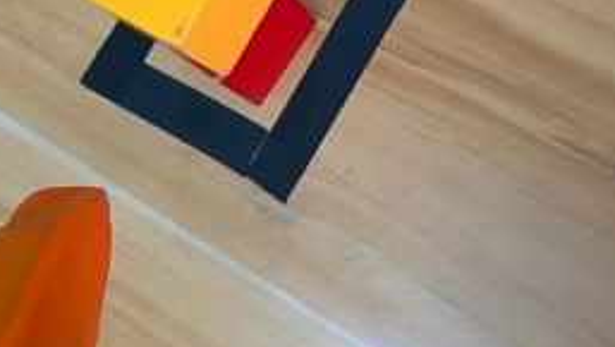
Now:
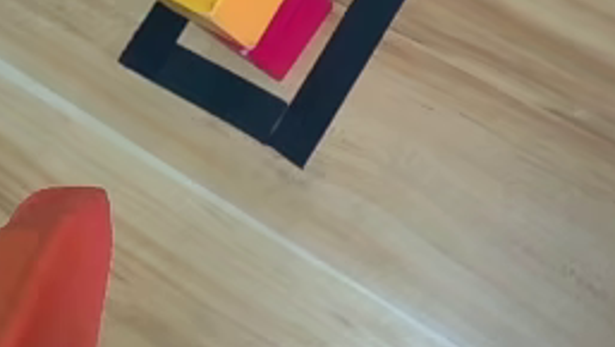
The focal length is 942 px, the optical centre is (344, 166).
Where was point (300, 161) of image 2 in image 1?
[282, 195]
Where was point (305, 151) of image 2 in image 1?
[287, 184]
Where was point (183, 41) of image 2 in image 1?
[151, 61]
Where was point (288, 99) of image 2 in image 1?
[268, 125]
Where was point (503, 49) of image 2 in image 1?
[506, 71]
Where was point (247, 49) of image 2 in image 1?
[222, 72]
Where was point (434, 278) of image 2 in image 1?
[432, 327]
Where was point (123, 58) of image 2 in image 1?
[85, 79]
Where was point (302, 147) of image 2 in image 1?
[284, 179]
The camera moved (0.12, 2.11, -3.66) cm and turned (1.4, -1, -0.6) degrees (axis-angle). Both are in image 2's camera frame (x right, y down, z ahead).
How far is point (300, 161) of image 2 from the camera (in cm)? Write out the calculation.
Match in image 1: (282, 195)
Lens distortion: small
Corrected for the turn = (282, 195) rotated by (-1.4, 1, 0.6) degrees = (298, 217)
Parallax in y = 217 − 161 = 56 px
Pixels from centre = 217 − 166 = 51 px
Depth = (focal length × move down − pixels from centre × move ahead) / parallax = (942 × 2.11 − 51 × (-3.66)) / 56 = (1987.62 − (-186.66)) / 56 = 2174.28 / 56 = 38.8 cm
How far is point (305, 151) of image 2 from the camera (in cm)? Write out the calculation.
Match in image 1: (287, 184)
Lens distortion: small
Corrected for the turn = (287, 184) rotated by (-1.4, 1, 0.6) degrees = (303, 207)
Parallax in y = 207 − 151 = 56 px
Pixels from centre = 207 − 166 = 41 px
Depth = (focal length × move down − pixels from centre × move ahead) / parallax = (942 × 2.11 − 41 × (-3.66)) / 56 = (1987.62 − (-150.06)) / 56 = 2137.68 / 56 = 38.2 cm
